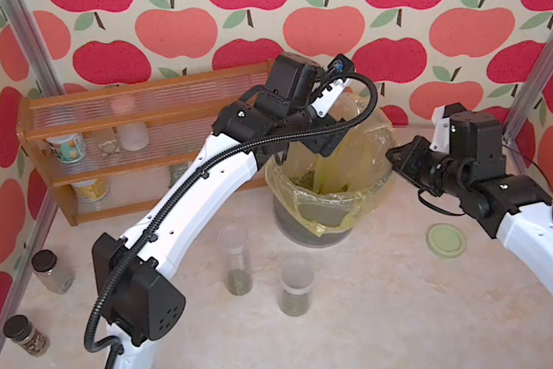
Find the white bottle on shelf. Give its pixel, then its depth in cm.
(135, 136), 96.8 cm
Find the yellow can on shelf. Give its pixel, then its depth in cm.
(93, 190), 103.9 cm
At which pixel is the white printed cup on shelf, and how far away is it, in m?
(68, 149), 0.930 m
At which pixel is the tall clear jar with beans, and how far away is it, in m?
(240, 277), 0.932 m
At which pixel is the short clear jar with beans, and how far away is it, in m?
(299, 274), 0.833 m
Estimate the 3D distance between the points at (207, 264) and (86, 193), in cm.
32.4
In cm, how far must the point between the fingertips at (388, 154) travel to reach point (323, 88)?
21.4
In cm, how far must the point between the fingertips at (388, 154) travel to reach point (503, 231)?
29.1
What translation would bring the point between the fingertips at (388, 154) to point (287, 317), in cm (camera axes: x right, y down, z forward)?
-17.7, 31.9, 8.0
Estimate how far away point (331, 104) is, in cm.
70.5
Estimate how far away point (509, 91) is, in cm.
118.3
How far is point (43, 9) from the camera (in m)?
1.01
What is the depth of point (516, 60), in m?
1.10
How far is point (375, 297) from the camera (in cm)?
93.5
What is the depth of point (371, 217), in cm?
105.5
